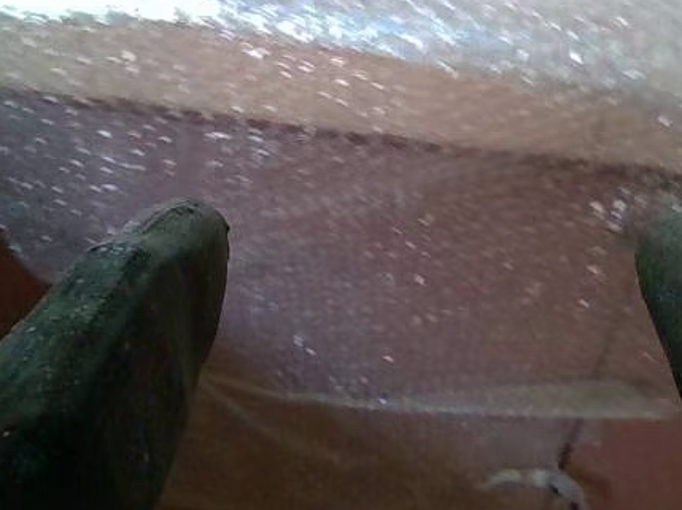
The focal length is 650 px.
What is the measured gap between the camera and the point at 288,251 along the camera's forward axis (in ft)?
1.344

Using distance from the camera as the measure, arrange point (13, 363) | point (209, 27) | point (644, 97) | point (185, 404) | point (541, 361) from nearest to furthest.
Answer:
point (13, 363) → point (185, 404) → point (644, 97) → point (209, 27) → point (541, 361)

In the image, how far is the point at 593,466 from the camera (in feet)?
1.851

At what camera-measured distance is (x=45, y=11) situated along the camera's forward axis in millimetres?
327

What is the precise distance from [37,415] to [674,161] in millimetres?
303

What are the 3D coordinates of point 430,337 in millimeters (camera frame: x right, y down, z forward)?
(60, 55, 433)

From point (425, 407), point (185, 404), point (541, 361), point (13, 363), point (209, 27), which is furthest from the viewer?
point (425, 407)

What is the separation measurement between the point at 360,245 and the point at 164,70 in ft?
0.491

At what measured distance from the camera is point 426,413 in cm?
52.1

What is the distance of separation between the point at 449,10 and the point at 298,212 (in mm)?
151

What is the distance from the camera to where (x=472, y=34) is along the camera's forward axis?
0.923ft

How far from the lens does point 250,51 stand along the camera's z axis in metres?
0.308

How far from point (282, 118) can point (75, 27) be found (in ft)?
0.375

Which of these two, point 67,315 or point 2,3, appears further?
point 2,3

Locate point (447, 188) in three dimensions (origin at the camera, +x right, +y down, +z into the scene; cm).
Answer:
(5.8, -3.7, 34.3)

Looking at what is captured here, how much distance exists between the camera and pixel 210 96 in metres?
0.334

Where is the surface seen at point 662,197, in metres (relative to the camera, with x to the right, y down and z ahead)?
(0.162, -0.029, 0.311)

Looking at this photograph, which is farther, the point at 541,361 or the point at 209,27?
the point at 541,361

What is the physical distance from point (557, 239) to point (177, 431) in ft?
0.996

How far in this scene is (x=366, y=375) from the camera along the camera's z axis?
0.484 meters

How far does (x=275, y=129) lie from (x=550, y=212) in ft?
0.508

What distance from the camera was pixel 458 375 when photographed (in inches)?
17.90

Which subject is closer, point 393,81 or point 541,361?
point 393,81
